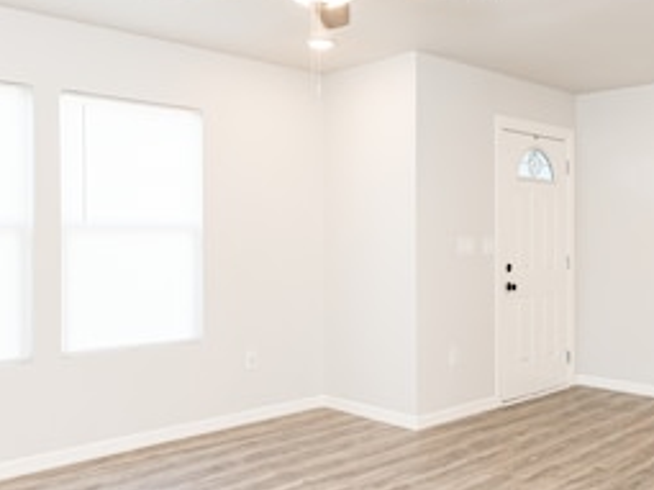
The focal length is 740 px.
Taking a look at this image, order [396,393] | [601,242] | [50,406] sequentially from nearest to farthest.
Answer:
[50,406], [396,393], [601,242]

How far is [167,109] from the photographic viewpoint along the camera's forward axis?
190 inches

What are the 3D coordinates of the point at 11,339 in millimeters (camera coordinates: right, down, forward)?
(-1750, 528, 4220)

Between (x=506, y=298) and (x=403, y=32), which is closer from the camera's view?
(x=403, y=32)

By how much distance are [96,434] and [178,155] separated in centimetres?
183

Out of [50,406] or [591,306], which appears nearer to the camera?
[50,406]

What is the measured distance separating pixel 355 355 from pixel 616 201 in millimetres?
2588

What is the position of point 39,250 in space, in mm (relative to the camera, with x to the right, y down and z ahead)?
(-1616, 28, 4270)

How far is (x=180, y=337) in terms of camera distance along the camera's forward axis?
492 cm

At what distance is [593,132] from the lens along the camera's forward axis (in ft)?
20.4

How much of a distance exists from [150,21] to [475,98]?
93.4 inches

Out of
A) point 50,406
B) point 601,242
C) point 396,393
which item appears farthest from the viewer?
point 601,242

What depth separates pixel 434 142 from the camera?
5.06 m

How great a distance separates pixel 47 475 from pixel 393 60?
11.1 feet

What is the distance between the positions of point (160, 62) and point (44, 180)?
107cm

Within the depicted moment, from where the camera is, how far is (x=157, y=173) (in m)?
4.84

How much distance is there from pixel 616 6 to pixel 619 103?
2316 mm

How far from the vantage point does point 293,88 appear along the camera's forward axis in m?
5.47

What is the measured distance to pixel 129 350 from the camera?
4630mm

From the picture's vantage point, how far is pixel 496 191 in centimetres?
556

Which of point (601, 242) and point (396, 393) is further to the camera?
point (601, 242)

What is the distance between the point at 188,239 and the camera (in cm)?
498

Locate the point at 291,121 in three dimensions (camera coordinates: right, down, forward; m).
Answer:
(-0.25, -0.91, 5.45)
